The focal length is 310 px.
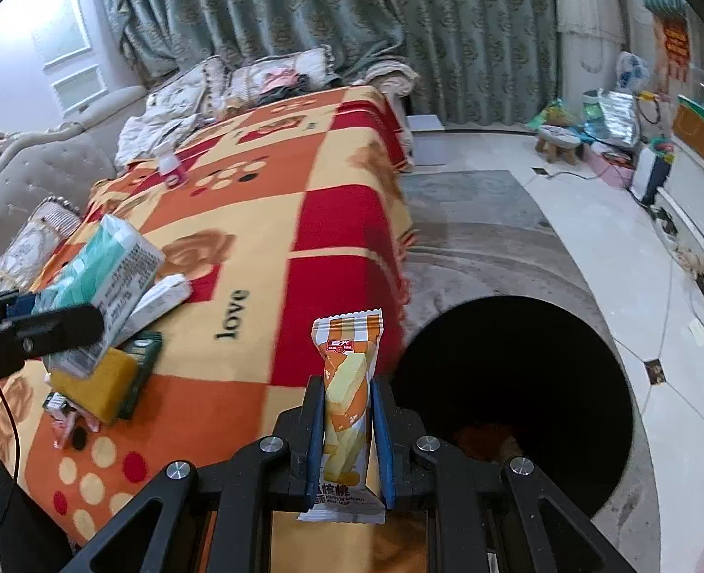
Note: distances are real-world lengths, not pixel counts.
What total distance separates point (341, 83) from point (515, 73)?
136.4 centimetres

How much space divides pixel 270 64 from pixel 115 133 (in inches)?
42.33

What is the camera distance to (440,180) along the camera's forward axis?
1.369m

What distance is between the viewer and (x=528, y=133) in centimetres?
174.4

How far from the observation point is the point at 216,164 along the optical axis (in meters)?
0.617

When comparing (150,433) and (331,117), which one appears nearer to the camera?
(150,433)

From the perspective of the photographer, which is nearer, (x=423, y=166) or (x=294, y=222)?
(x=294, y=222)

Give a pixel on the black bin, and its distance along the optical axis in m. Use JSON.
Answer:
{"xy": [538, 343], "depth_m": 0.262}

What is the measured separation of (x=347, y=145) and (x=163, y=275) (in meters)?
0.380

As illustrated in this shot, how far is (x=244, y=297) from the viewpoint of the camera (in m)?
0.291

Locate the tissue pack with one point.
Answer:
(112, 268)

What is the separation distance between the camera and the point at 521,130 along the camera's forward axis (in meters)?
1.775

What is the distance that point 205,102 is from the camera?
5.134 feet

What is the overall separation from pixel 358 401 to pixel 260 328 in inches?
7.07

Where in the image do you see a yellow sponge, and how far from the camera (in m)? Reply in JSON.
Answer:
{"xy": [97, 388], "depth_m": 0.189}

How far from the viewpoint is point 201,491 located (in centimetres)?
5.7

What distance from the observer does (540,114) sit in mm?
1567

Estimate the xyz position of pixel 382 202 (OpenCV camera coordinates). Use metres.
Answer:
(0.043, -0.119, 0.422)

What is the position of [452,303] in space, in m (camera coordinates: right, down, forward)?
(0.298, 0.048, 0.878)

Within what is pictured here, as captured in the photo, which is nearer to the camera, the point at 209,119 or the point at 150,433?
the point at 150,433
